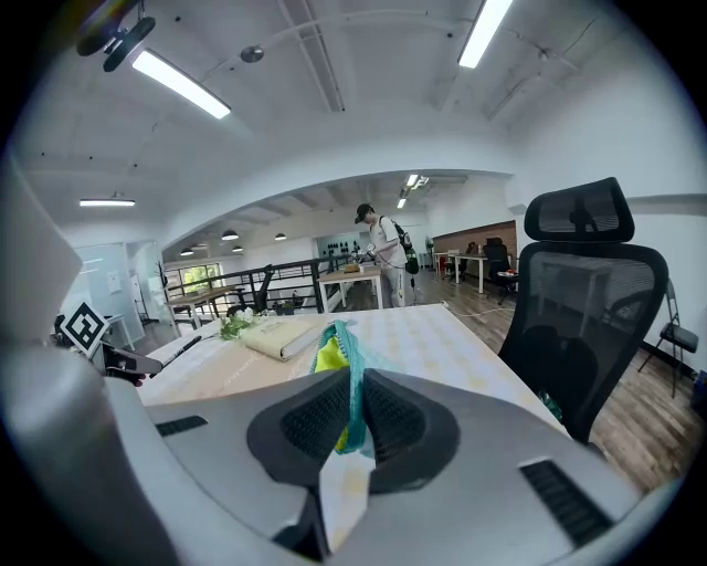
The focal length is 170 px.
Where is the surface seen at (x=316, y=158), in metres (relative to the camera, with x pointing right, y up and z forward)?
(-0.688, 2.113, 2.329)

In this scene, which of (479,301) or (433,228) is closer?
(479,301)

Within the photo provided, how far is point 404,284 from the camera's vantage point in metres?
2.201

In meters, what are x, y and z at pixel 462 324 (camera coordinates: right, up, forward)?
(0.324, -0.120, 0.461)

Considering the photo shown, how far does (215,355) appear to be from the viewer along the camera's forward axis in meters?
0.424

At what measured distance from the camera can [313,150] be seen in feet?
7.551

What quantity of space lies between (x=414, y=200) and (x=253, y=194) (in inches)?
187.46

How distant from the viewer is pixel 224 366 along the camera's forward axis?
36.8 centimetres

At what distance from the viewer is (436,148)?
6.835 feet

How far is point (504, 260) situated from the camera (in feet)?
7.978

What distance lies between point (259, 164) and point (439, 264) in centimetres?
552.6

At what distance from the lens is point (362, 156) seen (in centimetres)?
225.8

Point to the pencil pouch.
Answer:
[356,383]

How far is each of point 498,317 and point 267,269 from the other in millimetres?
3552

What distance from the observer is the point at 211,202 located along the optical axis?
263.7 centimetres

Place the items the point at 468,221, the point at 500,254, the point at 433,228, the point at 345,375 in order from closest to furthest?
the point at 345,375, the point at 500,254, the point at 468,221, the point at 433,228

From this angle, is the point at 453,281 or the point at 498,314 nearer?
the point at 498,314

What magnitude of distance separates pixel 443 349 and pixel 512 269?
11.276 ft
